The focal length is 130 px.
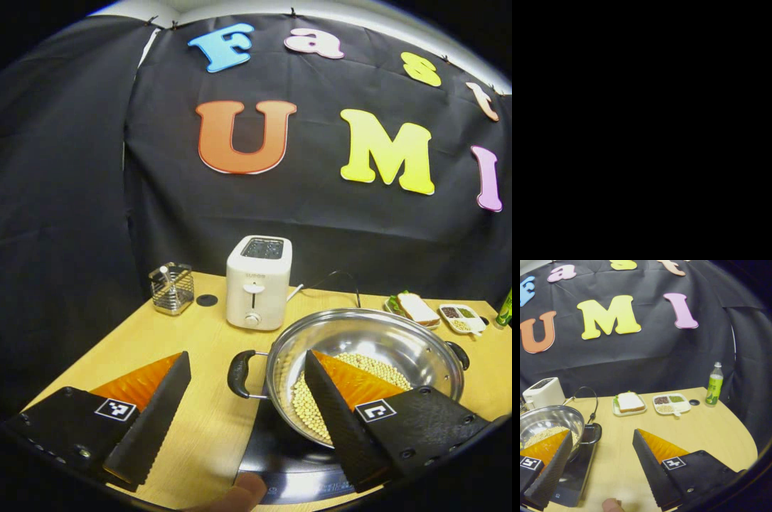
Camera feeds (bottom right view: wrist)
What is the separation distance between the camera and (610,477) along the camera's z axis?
231 millimetres

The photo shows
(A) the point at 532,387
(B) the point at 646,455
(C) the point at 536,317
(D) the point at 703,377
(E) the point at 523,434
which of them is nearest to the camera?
(B) the point at 646,455

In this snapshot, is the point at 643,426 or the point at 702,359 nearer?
the point at 643,426

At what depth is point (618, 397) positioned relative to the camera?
1.945 feet

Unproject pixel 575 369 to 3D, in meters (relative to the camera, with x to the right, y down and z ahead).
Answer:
(-0.432, -0.115, 0.677)

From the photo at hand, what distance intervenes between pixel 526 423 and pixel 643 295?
96.6 centimetres

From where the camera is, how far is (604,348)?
2.270ft

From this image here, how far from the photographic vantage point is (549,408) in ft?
0.989

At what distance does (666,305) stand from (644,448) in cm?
85.8

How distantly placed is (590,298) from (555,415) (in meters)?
0.800

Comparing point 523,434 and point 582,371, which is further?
point 582,371

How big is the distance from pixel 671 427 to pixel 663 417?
0.234 feet

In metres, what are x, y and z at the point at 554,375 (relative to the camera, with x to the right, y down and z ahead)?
(-0.572, -0.077, 0.640)

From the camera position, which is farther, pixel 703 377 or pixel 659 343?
pixel 703 377

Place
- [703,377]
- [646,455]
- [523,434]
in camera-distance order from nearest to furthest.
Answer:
1. [646,455]
2. [523,434]
3. [703,377]

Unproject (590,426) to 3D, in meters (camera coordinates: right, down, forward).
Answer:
(-0.149, 0.132, 0.312)

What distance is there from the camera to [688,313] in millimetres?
679

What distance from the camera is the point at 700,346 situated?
77.3cm

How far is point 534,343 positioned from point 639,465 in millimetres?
919

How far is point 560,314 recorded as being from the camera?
0.536 m

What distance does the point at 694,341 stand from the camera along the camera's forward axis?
0.757 meters

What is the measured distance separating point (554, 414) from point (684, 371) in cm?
79.2

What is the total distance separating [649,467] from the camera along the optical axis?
0.279 ft
